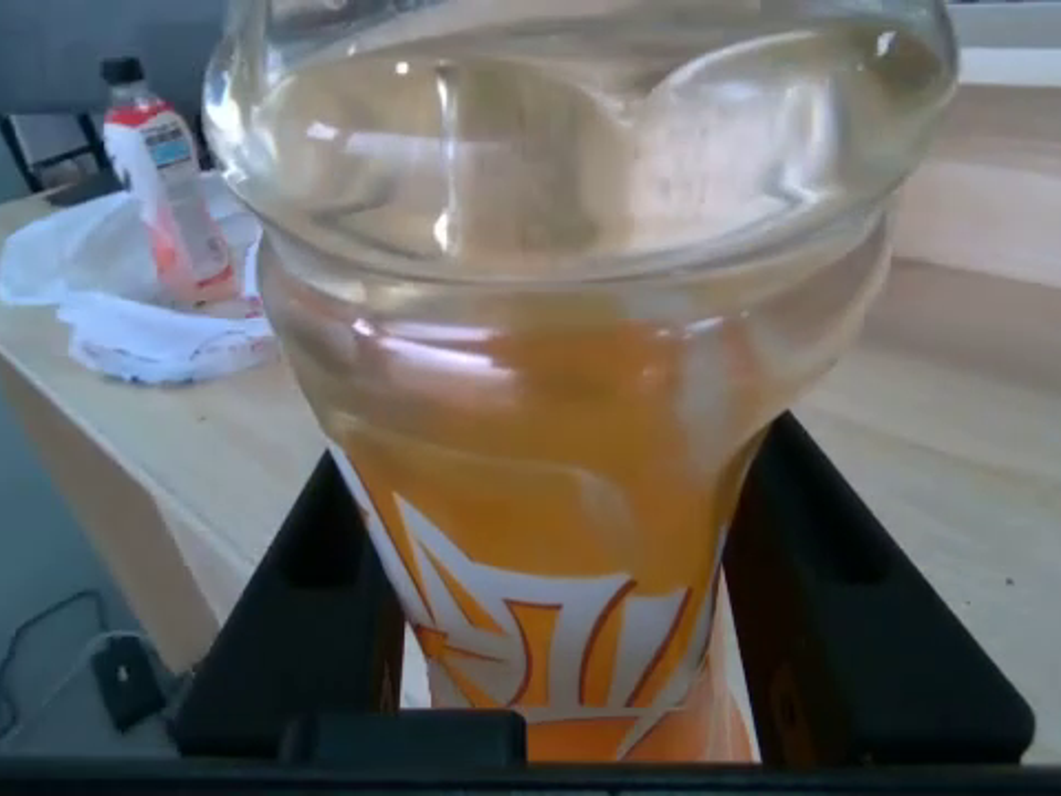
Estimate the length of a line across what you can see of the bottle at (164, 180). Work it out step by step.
True size ≈ 5.7 cm
Endpoints: (134, 193), (197, 168)
Size in the image = sqrt((197 - 134)^2 + (193 - 168)^2) = 68 px
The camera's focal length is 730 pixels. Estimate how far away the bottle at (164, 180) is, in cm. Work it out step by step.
Depth = focal length * true size / size in the image = 730 * 5.7 / 68 = 61.2 cm
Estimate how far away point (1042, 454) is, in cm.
39.0
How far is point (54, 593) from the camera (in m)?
1.678
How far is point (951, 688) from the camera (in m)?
0.068
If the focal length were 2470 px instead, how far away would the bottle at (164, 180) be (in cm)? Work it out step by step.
Depth = focal length * true size / size in the image = 2470 * 5.7 / 68 = 207.0 cm
